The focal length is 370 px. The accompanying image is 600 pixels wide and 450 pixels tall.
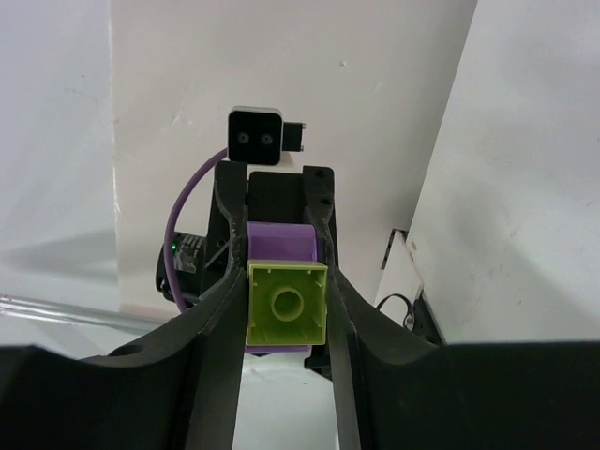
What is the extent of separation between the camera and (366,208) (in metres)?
0.714

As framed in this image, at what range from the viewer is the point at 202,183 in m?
0.703

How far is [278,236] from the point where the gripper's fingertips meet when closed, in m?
0.023

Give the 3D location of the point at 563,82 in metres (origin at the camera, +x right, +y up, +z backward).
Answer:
(0.212, 0.117, -0.296)

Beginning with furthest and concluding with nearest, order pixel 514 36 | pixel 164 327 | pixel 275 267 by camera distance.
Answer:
pixel 514 36
pixel 275 267
pixel 164 327

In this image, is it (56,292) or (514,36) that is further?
(56,292)

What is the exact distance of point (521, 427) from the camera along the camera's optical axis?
0.029 metres

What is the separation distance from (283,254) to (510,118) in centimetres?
32.2

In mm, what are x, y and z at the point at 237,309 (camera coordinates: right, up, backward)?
(-20, -26, -118)

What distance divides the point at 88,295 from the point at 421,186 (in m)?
0.787

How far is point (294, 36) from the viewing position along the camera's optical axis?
0.592m

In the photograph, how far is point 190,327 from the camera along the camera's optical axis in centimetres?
8.7

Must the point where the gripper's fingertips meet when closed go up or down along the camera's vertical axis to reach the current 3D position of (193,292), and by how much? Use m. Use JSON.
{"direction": "down", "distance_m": 0.035}

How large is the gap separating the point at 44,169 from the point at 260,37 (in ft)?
1.694

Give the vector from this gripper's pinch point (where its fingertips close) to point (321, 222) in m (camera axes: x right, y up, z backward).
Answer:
(0.015, 0.022, -0.049)

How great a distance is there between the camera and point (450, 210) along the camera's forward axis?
48.6 centimetres

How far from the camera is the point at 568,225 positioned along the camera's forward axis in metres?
0.268

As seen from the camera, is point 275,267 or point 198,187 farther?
point 198,187

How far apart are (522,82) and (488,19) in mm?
155

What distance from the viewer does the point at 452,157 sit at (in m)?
0.507

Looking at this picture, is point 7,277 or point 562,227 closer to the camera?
point 562,227

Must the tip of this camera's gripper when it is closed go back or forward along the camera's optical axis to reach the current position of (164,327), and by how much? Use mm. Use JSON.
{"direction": "back", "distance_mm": 62}

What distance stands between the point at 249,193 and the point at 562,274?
9.18 inches

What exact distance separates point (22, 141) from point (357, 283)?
0.734 metres

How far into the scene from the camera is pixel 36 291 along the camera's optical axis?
871mm

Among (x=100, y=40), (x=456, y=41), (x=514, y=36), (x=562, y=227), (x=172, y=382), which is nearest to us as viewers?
(x=172, y=382)

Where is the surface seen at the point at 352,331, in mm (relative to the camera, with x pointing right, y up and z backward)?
(11, -23, -83)
